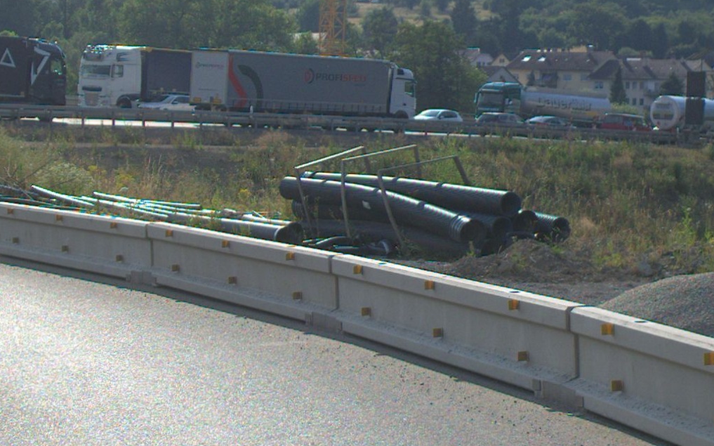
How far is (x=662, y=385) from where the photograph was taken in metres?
11.4

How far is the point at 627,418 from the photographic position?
11567 mm

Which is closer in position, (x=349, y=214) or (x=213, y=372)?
(x=213, y=372)

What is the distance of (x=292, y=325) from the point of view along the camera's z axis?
16.9 metres

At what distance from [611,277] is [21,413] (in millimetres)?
16893

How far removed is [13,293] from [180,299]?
1.34 meters

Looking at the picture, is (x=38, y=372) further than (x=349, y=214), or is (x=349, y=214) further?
(x=349, y=214)

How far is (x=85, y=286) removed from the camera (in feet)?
66.1

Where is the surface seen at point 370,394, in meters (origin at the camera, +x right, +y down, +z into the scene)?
(0.07, 0.92, 13.01)

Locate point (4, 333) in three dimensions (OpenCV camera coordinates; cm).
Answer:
(-240, 75, 1640)

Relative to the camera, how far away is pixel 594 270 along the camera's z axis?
1139 inches

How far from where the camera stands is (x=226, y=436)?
37.7 feet

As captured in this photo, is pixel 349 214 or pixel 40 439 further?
pixel 349 214

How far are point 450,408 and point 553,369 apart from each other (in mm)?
734

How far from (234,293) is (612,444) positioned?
295 inches

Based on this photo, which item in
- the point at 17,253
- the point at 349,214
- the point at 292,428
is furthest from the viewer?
the point at 349,214

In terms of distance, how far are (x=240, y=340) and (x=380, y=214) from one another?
19696 mm

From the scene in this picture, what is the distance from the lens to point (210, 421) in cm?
1191

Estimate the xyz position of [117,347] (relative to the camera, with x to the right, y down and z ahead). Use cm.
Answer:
(-154, 80, 1552)

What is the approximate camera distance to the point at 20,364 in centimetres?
1461

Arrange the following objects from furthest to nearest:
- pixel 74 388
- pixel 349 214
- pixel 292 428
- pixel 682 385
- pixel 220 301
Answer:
pixel 349 214 → pixel 220 301 → pixel 74 388 → pixel 292 428 → pixel 682 385

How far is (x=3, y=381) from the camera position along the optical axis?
1376 centimetres

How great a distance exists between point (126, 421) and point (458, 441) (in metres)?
1.71
